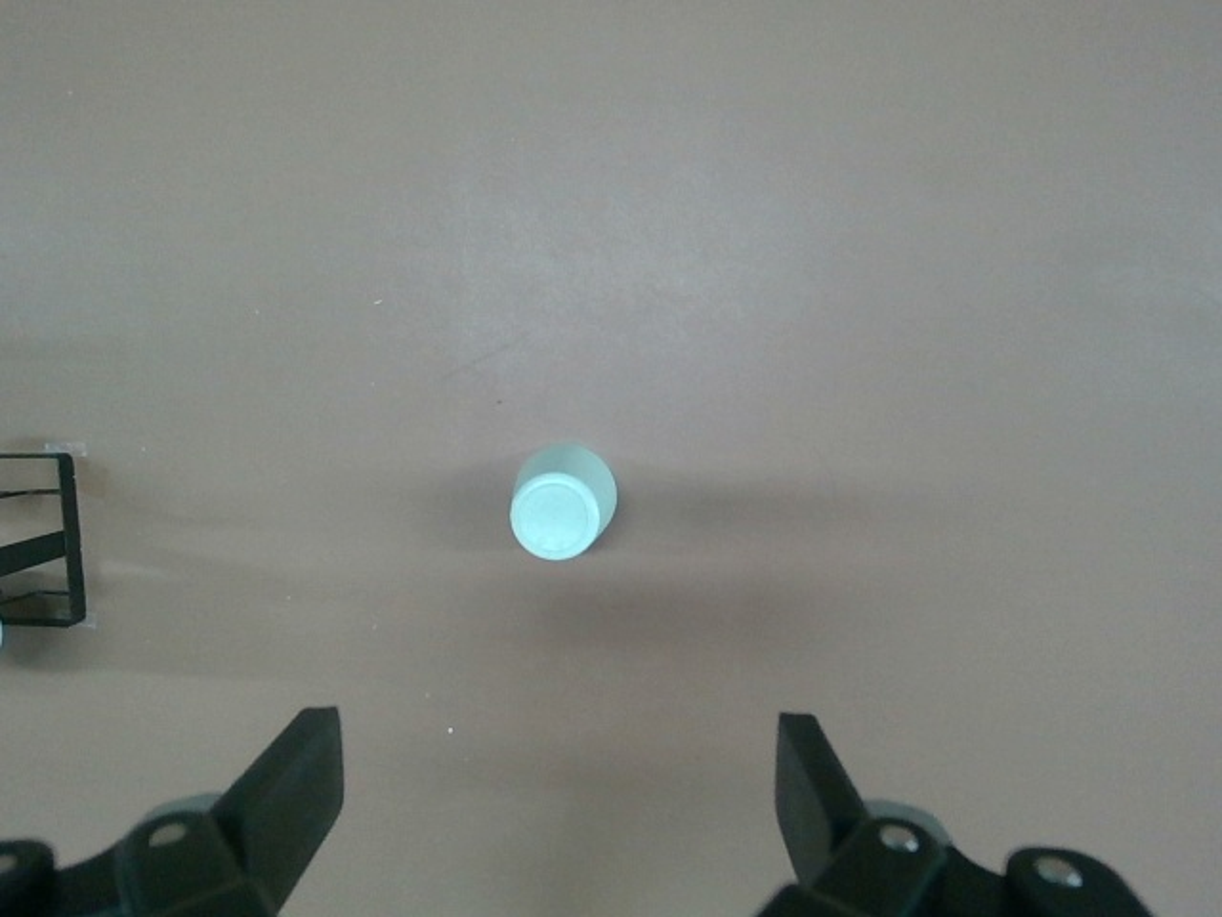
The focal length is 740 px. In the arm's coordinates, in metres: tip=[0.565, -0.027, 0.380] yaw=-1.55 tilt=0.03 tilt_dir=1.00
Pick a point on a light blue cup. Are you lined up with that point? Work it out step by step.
Light blue cup: at (562, 507)
Where the gripper would land: (607, 503)
Gap right in the picture ≈ -0.027 m
Gap up in the picture ≈ 0.003 m
Picture right, in the arm's axes = (cos(yaw), sin(yaw)) = (cos(-1.55), sin(-1.55)) = (0.021, -1.000)
Picture up, in the arm's axes = (-sin(yaw), cos(yaw)) = (1.000, 0.021)
Move = gap right × picture right + gap up × picture up = -0.027 × (0.021, -1.000) + 0.003 × (1.000, 0.021) = (0.002, 0.027) m
Goal = tip + move = (0.565, -0.027) + (0.002, 0.027) = (0.567, 0.000) m
Distance to move = √(0.002² + 0.027²) = 0.027 m
Lined up (within 0.02 m)? 0.027 ≥ 0.02, so no
